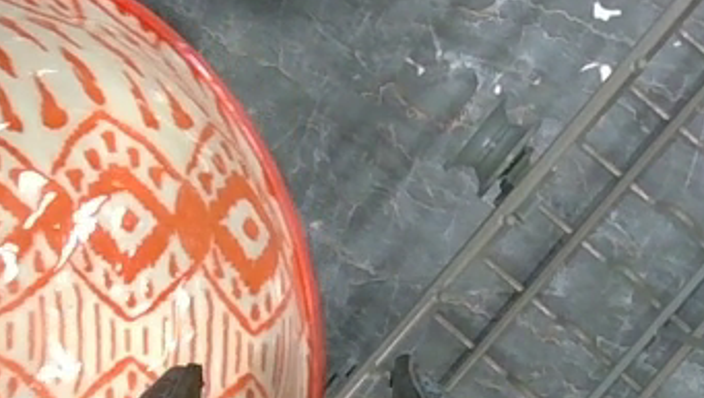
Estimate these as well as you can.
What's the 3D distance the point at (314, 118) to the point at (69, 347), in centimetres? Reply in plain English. Taking depth into account, the point at (314, 118) and the point at (69, 347) are 20.1 cm apart.
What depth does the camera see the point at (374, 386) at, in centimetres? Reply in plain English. The estimated depth of the point at (374, 386) from the camera is 34.3 cm.
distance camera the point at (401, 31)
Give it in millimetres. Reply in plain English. From the viewpoint of this photo, the point at (401, 31) is 369 mm away.
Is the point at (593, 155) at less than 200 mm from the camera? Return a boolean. False
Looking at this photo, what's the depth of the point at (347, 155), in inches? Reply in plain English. From the lens, the point at (347, 155) is about 14.2 in away.
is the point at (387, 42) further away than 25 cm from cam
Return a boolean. True
